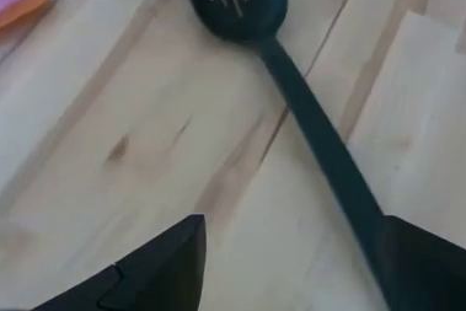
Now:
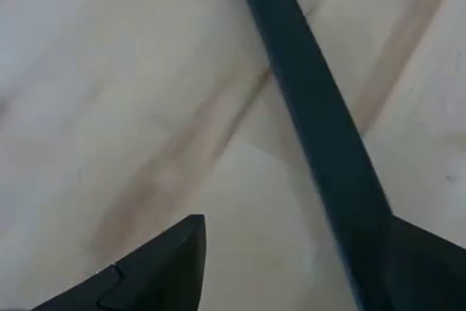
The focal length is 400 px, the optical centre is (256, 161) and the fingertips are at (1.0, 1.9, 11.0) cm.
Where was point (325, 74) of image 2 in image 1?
[319, 111]
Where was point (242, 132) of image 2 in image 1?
[272, 148]
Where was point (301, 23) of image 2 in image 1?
[302, 82]
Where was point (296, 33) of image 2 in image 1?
[300, 87]
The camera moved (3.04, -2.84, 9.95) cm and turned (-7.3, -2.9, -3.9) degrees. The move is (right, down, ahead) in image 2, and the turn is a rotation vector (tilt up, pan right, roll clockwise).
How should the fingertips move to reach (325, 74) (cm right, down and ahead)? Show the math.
Same point in image 1: (319, 111)
Lens distortion: small
Corrected for the turn = (319, 111) rotated by (7.3, 2.9, 3.9) degrees = (347, 63)
Disparity in x = 347 - 325 = 22 px
Pixels from centre = 347 - 256 = 91 px
Depth = (focal length * move right - pixels from centre * move ahead) / disparity = (400 * 3.04 - 91 * 9.95) / 22 = (1216 - 905.45) / 22 = 310.55 / 22 = 14.1 cm
Right of the camera = (x - centre x) * depth / focal length = (325 - 256) * 14.1 / 400 = 2.4 cm
Down from the camera = (y - centre y) * depth / focal length = (74 - 161) * 14.1 / 400 = -3.1 cm
Offset = (right, down, depth) - fingertips = (2.4, -3.1, 14.1) - (1.0, 1.9, 11.0) = (1.4, -5.0, 3.1) cm
Between the fingers? no
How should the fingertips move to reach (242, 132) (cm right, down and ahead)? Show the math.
Same point in image 1: (272, 148)
Lens distortion: small
Corrected for the turn = (272, 148) rotated by (7.3, 2.9, 3.9) degrees = (295, 98)
Disparity in x = 295 - 242 = 53 px
Pixels from centre = 295 - 256 = 39 px
Depth = (focal length * move right - pixels from centre * move ahead) / disparity = (400 * 3.04 - 39 * 9.95) / 53 = (1216 - 388.05) / 53 = 827.95 / 53 = 15.6 cm
Right of the camera = (x - centre x) * depth / focal length = (242 - 256) * 15.6 / 400 = -0.5 cm
Down from the camera = (y - centre y) * depth / focal length = (132 - 161) * 15.6 / 400 = -1.1 cm
Offset = (right, down, depth) - fingertips = (-0.5, -1.1, 15.6) - (1.0, 1.9, 11.0) = (-1.5, -3.0, 4.6) cm
Between the fingers? no
